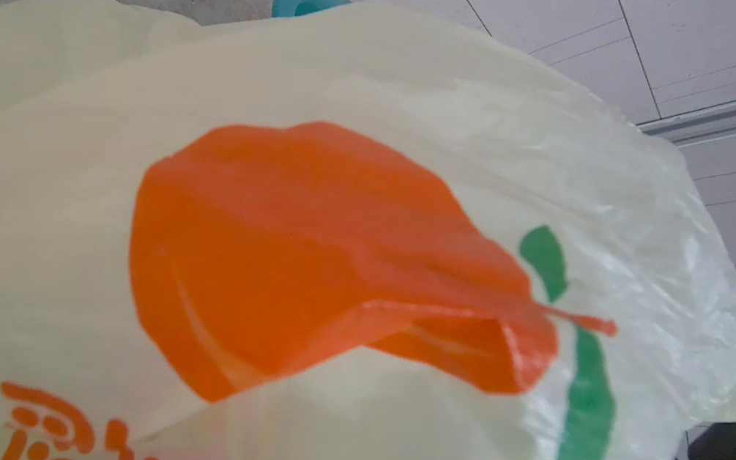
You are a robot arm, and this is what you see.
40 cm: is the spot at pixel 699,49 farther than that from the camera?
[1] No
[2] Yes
[2] Yes

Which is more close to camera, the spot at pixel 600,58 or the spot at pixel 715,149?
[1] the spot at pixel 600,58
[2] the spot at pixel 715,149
[1] the spot at pixel 600,58

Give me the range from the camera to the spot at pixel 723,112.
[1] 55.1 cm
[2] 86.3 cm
[2] 86.3 cm

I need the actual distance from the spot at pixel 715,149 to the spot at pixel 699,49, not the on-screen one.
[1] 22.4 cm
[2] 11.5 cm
[1] 22.4 cm

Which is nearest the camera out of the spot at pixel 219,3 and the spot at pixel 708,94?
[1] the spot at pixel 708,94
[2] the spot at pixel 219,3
[2] the spot at pixel 219,3

